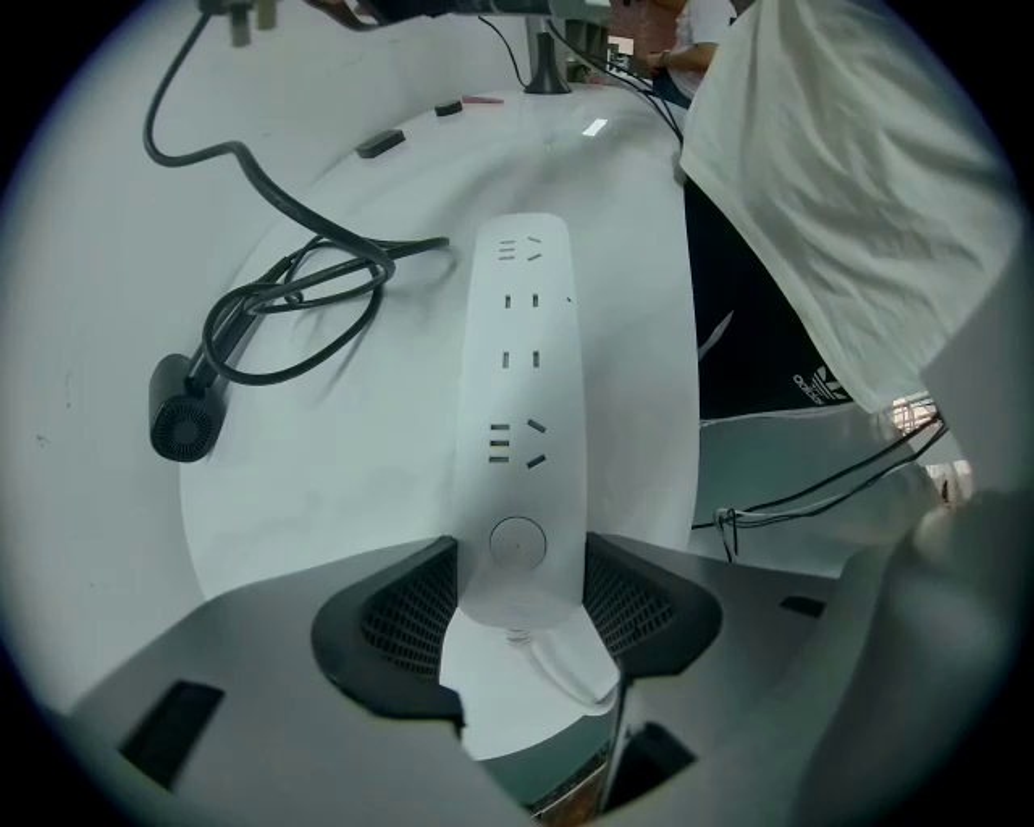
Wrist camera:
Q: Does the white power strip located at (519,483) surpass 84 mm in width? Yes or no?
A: no
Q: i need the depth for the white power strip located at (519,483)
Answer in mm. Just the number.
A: 94
